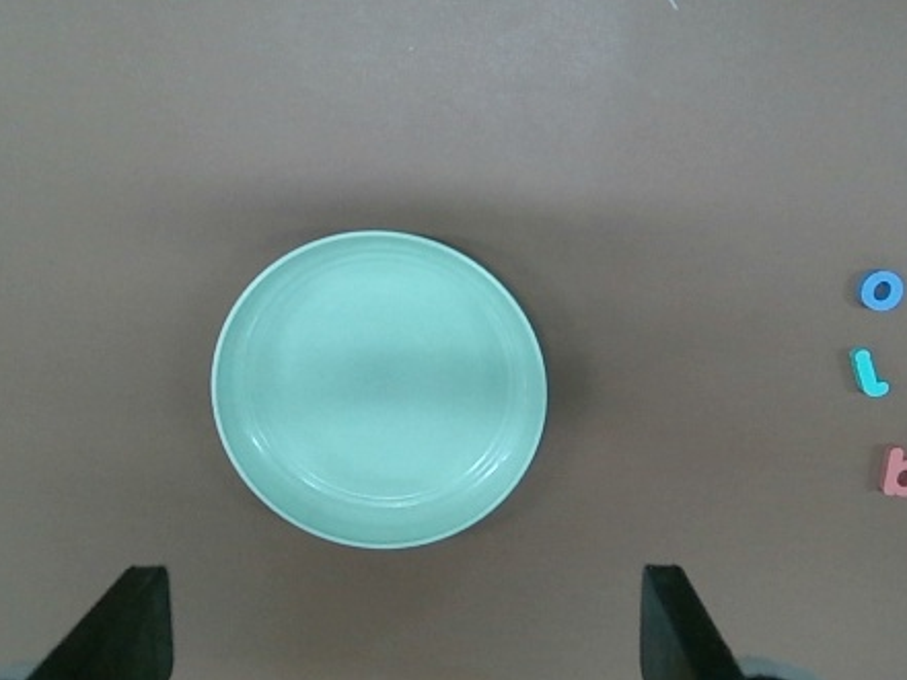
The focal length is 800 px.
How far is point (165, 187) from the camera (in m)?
0.475
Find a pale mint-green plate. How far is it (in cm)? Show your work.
Location: (381, 391)
Endpoints: (212, 389), (546, 389)
Apparent span = 546 − 212 = 334 px
Physical span ≈ 19.8 cm
Distance = focal length × physical span ÷ apparent span = 800 × 19.8 ÷ 334 = 47.4 cm
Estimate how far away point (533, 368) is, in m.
0.469
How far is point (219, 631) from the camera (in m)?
0.535
